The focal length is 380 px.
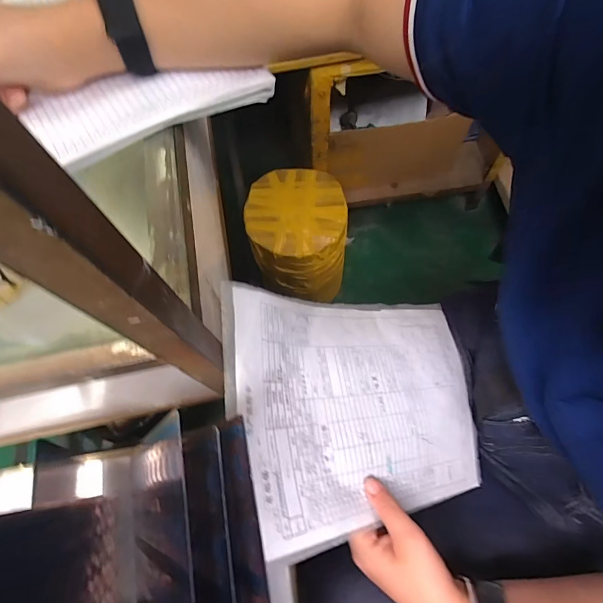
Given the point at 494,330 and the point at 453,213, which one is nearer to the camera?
the point at 494,330

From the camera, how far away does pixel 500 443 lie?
409 millimetres

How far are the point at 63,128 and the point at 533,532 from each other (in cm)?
57.6

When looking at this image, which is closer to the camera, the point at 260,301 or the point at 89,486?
the point at 260,301

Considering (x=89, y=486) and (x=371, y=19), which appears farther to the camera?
(x=89, y=486)

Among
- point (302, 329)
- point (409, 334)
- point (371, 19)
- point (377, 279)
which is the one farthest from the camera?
point (377, 279)

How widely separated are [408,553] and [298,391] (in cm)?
15.8

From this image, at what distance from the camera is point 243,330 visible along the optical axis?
32.4cm

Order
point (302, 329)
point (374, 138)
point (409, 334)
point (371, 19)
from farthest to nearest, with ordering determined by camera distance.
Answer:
point (374, 138)
point (409, 334)
point (302, 329)
point (371, 19)

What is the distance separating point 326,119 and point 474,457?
0.67m

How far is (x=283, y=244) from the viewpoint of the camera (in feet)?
2.52

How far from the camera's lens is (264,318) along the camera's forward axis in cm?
34.6

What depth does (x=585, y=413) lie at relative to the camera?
253 mm

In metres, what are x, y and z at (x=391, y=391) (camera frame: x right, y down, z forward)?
(0.096, 0.096, 0.404)

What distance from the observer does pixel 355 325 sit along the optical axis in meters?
0.42

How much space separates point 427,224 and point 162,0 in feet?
3.35

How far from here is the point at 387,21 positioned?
28.0 cm

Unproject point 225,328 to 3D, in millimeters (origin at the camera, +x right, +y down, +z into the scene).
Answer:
(-63, 23, 312)

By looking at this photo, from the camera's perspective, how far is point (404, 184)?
1.05 metres

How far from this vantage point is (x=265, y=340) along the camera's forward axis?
33.9 cm

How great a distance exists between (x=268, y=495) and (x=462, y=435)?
25.1 centimetres

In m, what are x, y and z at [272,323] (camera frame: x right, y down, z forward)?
(-0.027, 0.020, 0.352)

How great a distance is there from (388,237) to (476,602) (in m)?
0.96
